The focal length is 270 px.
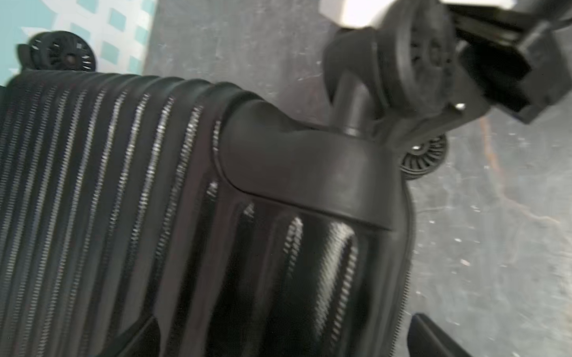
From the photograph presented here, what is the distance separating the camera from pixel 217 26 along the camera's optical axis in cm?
41.2

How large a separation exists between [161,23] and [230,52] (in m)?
0.18

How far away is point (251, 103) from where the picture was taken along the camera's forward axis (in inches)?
4.93

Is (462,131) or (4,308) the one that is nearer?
(4,308)

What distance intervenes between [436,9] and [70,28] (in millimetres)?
556

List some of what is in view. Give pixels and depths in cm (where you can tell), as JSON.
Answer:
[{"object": "zipper track", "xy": [404, 299]}, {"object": "corner caster", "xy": [415, 49], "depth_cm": 11.1}]

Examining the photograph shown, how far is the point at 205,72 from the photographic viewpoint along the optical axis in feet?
1.34

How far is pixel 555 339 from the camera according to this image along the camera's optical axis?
21.5cm

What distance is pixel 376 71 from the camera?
0.11m

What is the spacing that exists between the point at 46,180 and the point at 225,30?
1.054ft

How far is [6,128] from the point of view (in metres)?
0.20

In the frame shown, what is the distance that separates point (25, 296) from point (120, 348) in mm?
151

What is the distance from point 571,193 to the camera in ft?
0.73

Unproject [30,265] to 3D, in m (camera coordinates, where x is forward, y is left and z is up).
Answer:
(0.167, 0.166, -0.053)

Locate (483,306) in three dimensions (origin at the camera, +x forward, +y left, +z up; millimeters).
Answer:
(235, -173, -106)

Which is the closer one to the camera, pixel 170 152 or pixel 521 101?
pixel 170 152

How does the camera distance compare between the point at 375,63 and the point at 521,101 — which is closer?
the point at 375,63

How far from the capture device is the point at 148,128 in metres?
0.14
